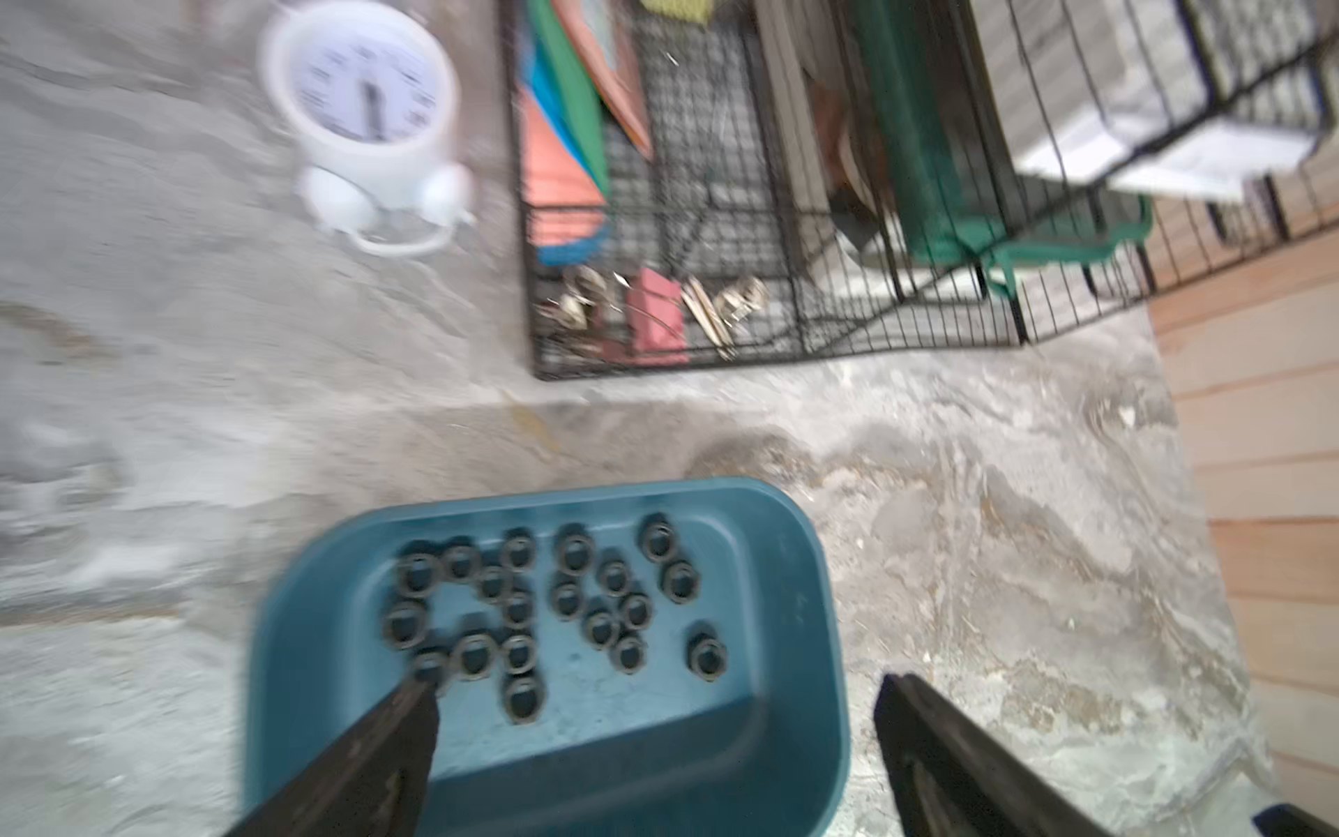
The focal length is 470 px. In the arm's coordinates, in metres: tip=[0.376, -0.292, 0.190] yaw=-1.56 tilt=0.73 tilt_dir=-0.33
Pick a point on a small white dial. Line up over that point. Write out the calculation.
Small white dial: at (370, 95)
Going straight down, the gripper lands at: (566, 595)
Error right in the picture ≈ -0.114 m
Error up in the picture ≈ 0.242 m
Picture right, in the arm's axes = (cos(yaw), sin(yaw)) = (cos(-1.56), sin(-1.56)) = (0.011, -1.000)
Picture up, in the arm's axes = (-sin(yaw), cos(yaw)) = (1.000, 0.011)
Move = error right · picture right + error up · picture up = -0.114 · (0.011, -1.000) + 0.242 · (1.000, 0.011) = (0.241, 0.117) m
Goal = tip + move = (0.376, -0.292) + (0.241, 0.117) = (0.617, -0.175) m
Distance to move = √(0.241² + 0.117²) = 0.268 m
Already lined up (within 0.02 m)? 0.268 ≥ 0.02, so no
